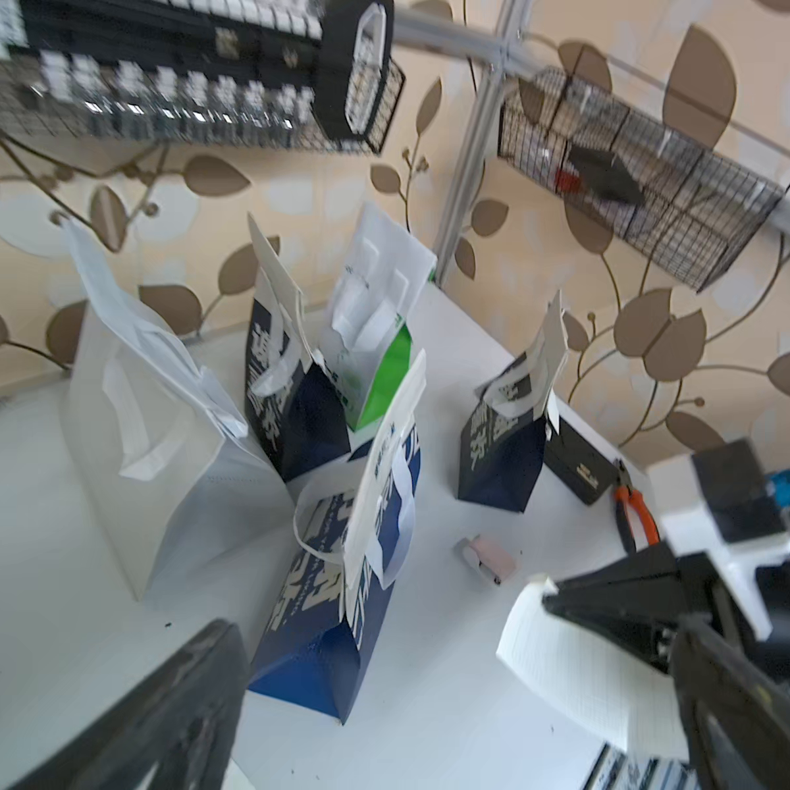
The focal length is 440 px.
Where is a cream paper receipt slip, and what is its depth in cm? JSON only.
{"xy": [593, 681], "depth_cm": 26.9}
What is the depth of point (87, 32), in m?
0.289
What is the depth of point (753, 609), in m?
0.204
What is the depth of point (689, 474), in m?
0.193
